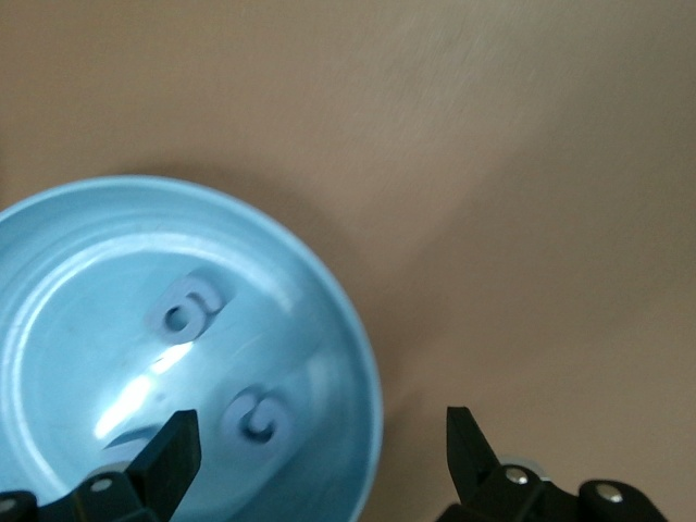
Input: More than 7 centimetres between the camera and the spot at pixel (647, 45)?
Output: yes
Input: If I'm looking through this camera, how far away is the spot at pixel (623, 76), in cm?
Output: 18.6 centimetres
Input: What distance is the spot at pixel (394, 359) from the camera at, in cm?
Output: 19.8 centimetres
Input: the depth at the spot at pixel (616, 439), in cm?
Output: 20.2 centimetres
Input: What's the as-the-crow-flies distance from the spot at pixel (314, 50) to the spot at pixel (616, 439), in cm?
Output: 23.1 centimetres
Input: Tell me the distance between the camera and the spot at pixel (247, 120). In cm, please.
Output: 18.7 centimetres
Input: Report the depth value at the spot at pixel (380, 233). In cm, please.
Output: 19.2 centimetres
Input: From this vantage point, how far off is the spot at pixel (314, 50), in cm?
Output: 18.4 centimetres
